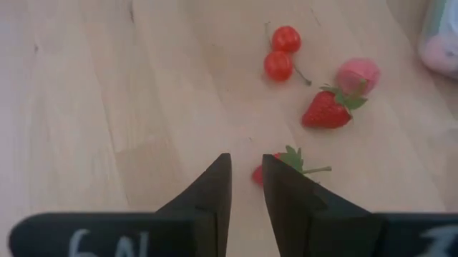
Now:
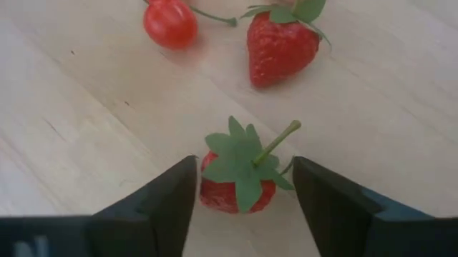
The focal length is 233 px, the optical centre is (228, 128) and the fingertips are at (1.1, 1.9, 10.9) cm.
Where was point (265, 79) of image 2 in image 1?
[311, 122]
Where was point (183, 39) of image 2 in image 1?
[281, 78]
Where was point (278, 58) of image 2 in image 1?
[325, 117]
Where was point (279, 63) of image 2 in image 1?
[324, 119]
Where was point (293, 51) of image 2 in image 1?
[334, 118]
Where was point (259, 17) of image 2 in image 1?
[327, 92]
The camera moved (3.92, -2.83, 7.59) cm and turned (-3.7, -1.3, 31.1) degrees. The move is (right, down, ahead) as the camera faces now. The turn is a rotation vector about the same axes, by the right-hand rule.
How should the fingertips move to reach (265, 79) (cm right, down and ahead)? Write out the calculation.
Same point in image 1: (311, 122)
Lens distortion: small
With the camera's turn undone = (311, 122) rotated by (3.7, 1.3, -31.1) degrees = (298, 63)
Parallax in x = 298 - 265 = 33 px
Pixels from centre = 298 - 228 = 70 px
Depth = (focal length * move right - pixels from centre * move ahead) / parallax = (233 * 3.92 - 70 * 7.59) / 33 = (913.36 - 531.3) / 33 = 382.06 / 33 = 11.6 cm
Right of the camera = (x - centre x) * depth / focal length = (265 - 228) * 11.6 / 233 = 1.8 cm
Down from the camera = (y - centre y) * depth / focal length = (79 - 128) * 11.6 / 233 = -2.4 cm
Offset = (right, down, depth) - fingertips = (1.8, -2.4, 11.6) - (1.1, 1.9, 10.9) = (0.7, -4.3, 0.7) cm
Is that point where the fingertips would close? no
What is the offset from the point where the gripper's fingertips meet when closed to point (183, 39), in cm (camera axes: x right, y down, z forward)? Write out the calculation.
Same point in image 1: (281, 78)
Lens distortion: small
With the camera's turn undone = (281, 78) rotated by (3.7, 1.3, -31.1) degrees = (249, 40)
Parallax in x = 249 - 183 = 66 px
Pixels from centre = 249 - 228 = 21 px
Depth = (focal length * move right - pixels from centre * move ahead) / parallax = (233 * 3.92 - 21 * 7.59) / 66 = (913.36 - 159.39) / 66 = 753.97 / 66 = 11.4 cm
Right of the camera = (x - centre x) * depth / focal length = (183 - 228) * 11.4 / 233 = -2.2 cm
Down from the camera = (y - centre y) * depth / focal length = (39 - 128) * 11.4 / 233 = -4.4 cm
Offset = (right, down, depth) - fingertips = (-2.2, -4.4, 11.4) - (1.1, 1.9, 10.9) = (-3.3, -6.3, 0.5) cm
Is that point where the fingertips would close? no
